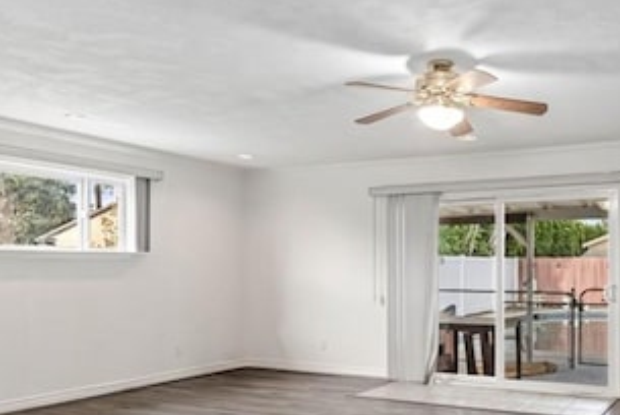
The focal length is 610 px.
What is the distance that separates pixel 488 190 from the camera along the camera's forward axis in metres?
6.18

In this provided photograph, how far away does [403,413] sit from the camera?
5043mm

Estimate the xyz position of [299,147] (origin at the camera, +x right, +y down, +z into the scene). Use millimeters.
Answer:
(-58, -573, 6380)

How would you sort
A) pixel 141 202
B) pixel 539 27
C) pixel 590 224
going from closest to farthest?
1. pixel 539 27
2. pixel 590 224
3. pixel 141 202

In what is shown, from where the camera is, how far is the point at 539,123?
4880 millimetres

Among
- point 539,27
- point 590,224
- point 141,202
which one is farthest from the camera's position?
point 141,202

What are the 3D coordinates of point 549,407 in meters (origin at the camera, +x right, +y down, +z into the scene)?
(2.07, 1.74, 4.89)

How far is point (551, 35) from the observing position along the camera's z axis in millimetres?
3099

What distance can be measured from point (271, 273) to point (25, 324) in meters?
2.77

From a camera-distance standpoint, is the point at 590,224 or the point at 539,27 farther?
the point at 590,224

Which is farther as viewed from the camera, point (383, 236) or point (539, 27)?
point (383, 236)

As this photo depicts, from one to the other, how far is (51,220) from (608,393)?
5442mm

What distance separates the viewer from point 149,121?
553 cm

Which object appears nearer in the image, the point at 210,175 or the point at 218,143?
the point at 218,143

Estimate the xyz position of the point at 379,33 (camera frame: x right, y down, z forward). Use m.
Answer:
(0.37, -0.88, 3.25)

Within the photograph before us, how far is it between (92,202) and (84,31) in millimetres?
3318

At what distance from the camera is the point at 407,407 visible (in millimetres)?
5263

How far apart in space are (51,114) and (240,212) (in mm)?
2876

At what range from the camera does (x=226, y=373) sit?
7439mm

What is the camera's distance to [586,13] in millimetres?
2796

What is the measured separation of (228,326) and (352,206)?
2156 millimetres

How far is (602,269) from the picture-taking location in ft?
18.0

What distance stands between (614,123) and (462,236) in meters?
2.23
